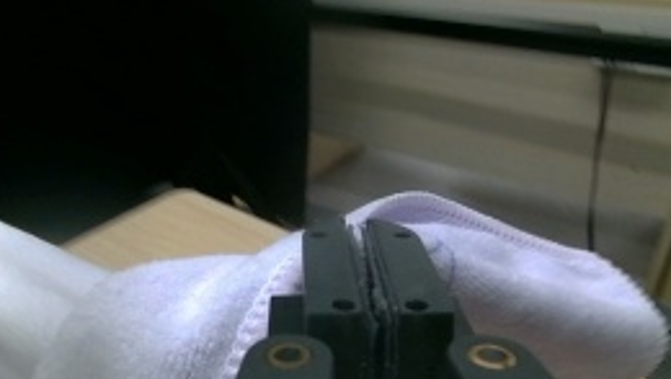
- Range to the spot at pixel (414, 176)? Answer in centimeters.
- About 200.3 centimeters from the camera.
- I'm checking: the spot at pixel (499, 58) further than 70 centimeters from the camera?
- yes
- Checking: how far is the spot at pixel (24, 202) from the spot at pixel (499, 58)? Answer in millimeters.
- It's about 1140 millimeters.
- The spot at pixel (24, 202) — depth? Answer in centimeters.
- 87.8 centimeters, roughly.
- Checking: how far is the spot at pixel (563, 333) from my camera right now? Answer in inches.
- It's 5.4 inches away.
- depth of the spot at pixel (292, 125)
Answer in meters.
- The camera is 1.425 meters from the spot at pixel (292, 125).
